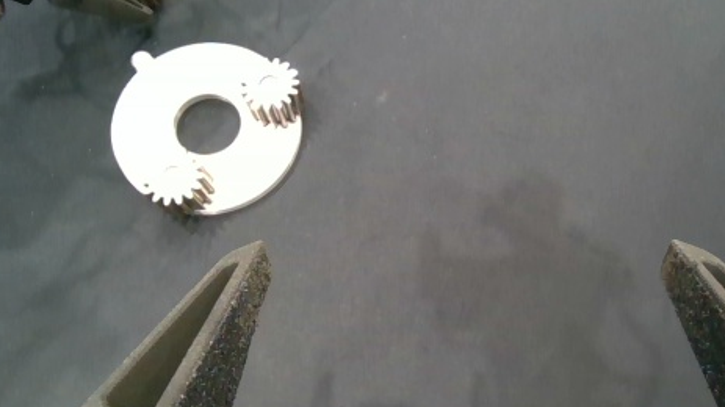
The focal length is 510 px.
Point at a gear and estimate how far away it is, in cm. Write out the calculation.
Position in the image: (274, 86)
Opposite edges: (264, 71), (290, 123)
Span in pixels = √((290 - 264)² + (123 - 71)²) = 58 px
Actual span ≈ 4.1 cm
Depth = focal length × actual span / span in pixels = 510 × 4.1 / 58 = 36.1 cm
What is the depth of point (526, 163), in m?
0.393
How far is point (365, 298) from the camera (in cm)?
36.4
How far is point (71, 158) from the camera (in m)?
0.374
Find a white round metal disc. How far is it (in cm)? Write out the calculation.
Position in the image: (201, 71)
Opposite edges: (120, 96), (295, 156)
Span in pixels = √((295 - 120)² + (156 - 96)²) = 185 px
Actual span ≈ 13.9 cm
Depth = focal length × actual span / span in pixels = 510 × 13.9 / 185 = 38.3 cm
